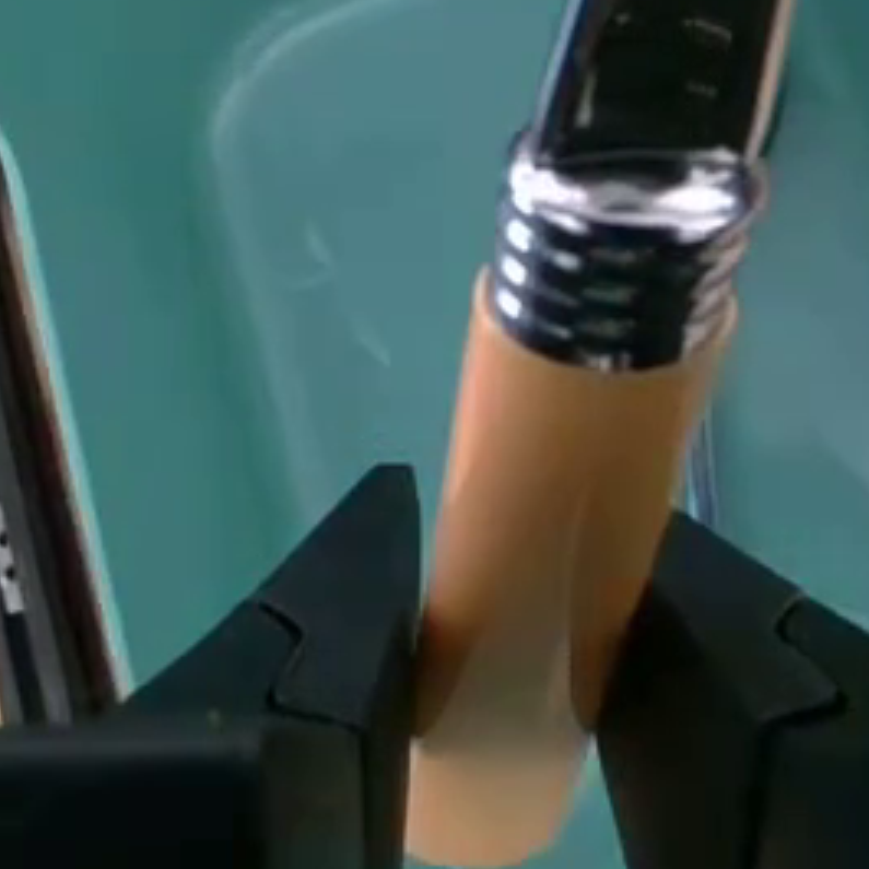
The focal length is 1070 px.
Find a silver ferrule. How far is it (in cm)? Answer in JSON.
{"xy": [621, 247], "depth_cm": 5.9}
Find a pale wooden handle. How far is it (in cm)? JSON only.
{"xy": [568, 444], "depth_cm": 6.7}
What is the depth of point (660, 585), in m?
0.078
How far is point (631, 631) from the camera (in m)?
0.080
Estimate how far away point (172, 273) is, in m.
0.247
